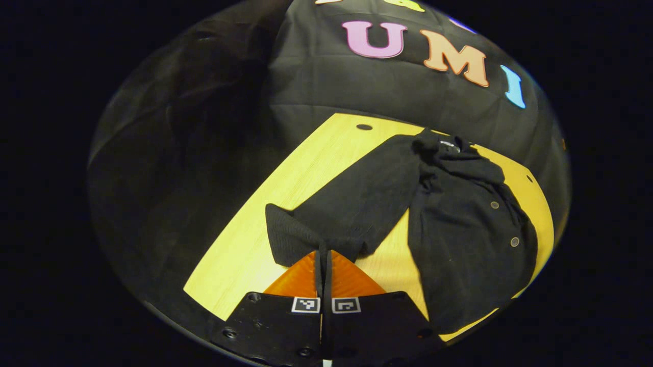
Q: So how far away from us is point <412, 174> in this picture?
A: 254 millimeters.
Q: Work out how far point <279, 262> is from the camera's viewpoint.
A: 147 millimeters.
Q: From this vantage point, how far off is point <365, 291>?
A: 75 millimeters.
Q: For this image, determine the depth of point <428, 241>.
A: 163 millimeters.
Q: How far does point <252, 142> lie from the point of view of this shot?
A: 653 millimeters.
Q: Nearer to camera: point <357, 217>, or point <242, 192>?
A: Point <357, 217>.
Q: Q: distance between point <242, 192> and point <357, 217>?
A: 584 millimeters.
